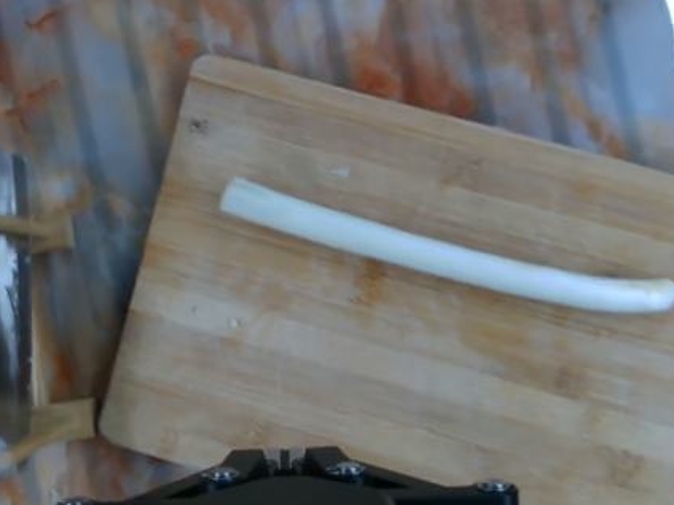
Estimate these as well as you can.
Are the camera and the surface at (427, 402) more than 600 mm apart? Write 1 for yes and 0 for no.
0

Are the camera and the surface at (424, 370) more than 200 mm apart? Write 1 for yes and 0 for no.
1

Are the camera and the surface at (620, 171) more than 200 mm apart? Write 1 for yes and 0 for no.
1

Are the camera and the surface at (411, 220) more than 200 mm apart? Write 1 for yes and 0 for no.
1

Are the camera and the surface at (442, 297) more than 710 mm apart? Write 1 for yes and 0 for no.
0

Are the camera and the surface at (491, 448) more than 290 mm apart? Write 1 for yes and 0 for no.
1

